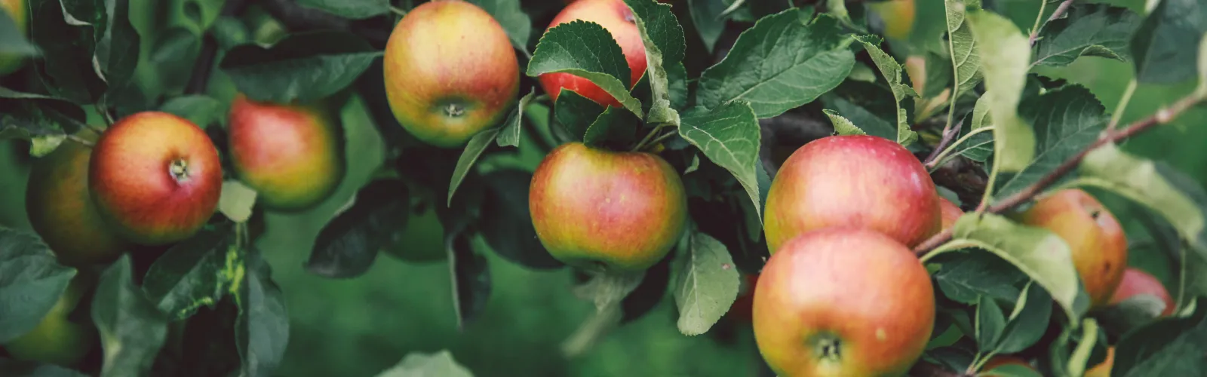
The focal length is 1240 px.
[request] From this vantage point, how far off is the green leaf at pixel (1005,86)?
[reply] roughly 46.9 cm
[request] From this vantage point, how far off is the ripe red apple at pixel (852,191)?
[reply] roughly 51.8 cm
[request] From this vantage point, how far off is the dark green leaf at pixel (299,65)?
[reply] roughly 68.9 cm
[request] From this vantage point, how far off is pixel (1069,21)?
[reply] roughly 57.7 cm
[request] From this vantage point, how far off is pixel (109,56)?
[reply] roughly 63.5 cm
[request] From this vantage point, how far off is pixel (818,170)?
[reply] roughly 52.9 cm
